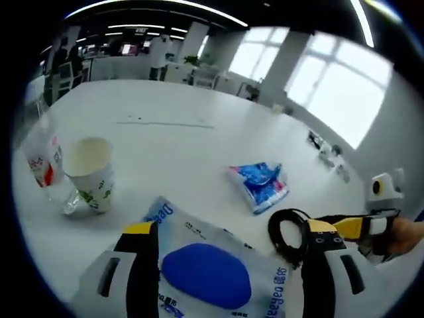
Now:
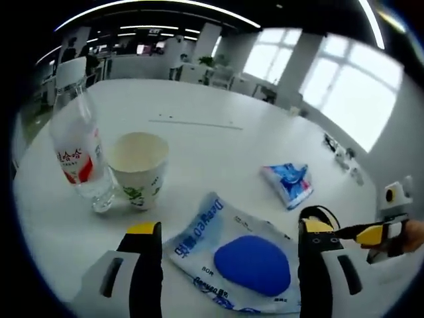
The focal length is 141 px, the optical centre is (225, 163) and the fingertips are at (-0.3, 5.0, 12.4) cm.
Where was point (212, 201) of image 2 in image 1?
[160, 205]
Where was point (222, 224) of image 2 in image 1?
[172, 230]
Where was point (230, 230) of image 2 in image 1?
[181, 236]
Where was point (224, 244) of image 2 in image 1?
[172, 251]
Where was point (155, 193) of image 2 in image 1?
[106, 196]
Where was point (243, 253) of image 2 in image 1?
[192, 262]
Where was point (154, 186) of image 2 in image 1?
[103, 189]
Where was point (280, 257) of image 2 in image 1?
[239, 268]
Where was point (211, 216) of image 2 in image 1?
[158, 221]
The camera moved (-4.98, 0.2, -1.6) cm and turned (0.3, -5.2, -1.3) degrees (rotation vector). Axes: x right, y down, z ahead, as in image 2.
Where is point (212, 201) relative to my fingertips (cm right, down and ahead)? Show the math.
In image 1: (160, 205)
Lens distortion: too large to triangulate
Depth ≈ 17.5 cm
Right of the camera ≈ -1.7 cm
Down from the camera ≈ 4.9 cm
Offset = (right, down, depth) - fingertips = (-1.7, 4.9, 17.5) - (-0.3, 5.0, 12.4) = (-1.4, -0.1, 5.1) cm
Between the fingers? no
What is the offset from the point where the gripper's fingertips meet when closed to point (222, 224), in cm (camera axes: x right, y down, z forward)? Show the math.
In image 1: (172, 230)
Lens distortion: too large to triangulate
Depth ≈ 17.1 cm
Right of the camera ≈ -0.4 cm
Down from the camera ≈ 7.9 cm
Offset = (right, down, depth) - fingertips = (-0.4, 7.9, 17.1) - (-0.3, 5.0, 12.4) = (-0.1, 2.9, 4.7) cm
Between the fingers? no
